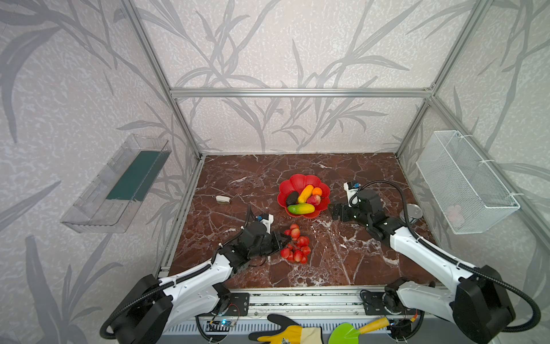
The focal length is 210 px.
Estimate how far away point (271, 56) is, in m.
0.864
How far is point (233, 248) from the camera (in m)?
0.644
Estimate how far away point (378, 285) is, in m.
0.809
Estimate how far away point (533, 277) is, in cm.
59.3
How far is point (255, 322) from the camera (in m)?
0.722
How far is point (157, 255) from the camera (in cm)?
90.8
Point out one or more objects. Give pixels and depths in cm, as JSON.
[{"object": "white wire mesh basket", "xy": [465, 200], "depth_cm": 79.2}, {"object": "yellow black work glove", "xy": [289, 332], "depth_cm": 68.2}, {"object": "green toy shovel", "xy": [343, 333], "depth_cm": 70.0}]
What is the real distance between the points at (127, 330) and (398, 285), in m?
0.708
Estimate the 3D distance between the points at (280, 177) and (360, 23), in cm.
74.4
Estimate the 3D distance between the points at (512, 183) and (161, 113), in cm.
131.9
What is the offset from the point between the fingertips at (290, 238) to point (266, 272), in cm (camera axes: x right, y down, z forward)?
-9.3, 14.0, 1.1
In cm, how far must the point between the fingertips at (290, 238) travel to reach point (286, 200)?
20.8
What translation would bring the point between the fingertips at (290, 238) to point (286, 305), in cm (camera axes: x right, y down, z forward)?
-1.5, 23.0, -4.7
